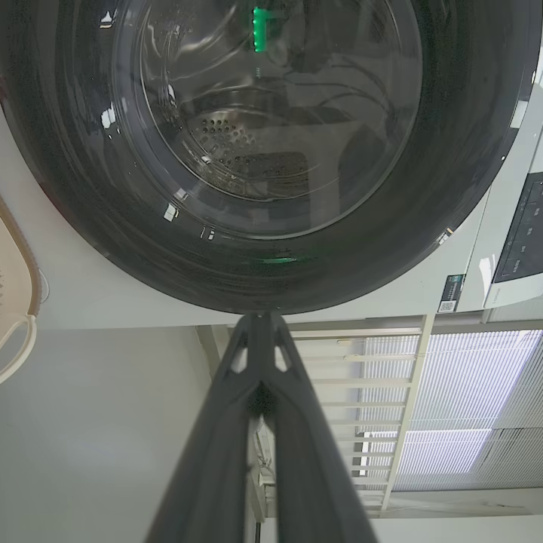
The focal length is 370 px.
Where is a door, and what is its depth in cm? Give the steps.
Position in the image: (79, 219)
Endpoints: (24, 157), (506, 157)
Size in the image = 506 - 24 = 482 px
Physical size ≈ 47.6 cm
Depth = focal length · physical size / size in the image = 370 · 47.6 / 482 = 36.5 cm
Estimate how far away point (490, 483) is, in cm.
205.7
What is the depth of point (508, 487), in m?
2.062
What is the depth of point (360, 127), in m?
0.382
